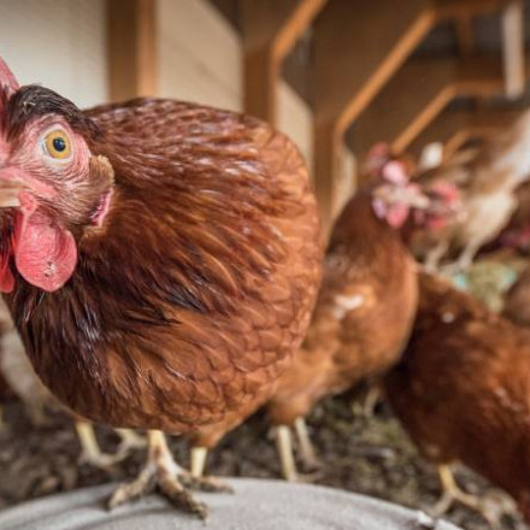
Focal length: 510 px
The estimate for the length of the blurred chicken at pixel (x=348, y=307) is 373 millimetres.
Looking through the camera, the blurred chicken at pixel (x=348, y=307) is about 565 millimetres away.
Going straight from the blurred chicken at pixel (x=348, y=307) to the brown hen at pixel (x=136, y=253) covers 306 millimetres.
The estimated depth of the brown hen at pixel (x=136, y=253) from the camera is 305 millimetres.
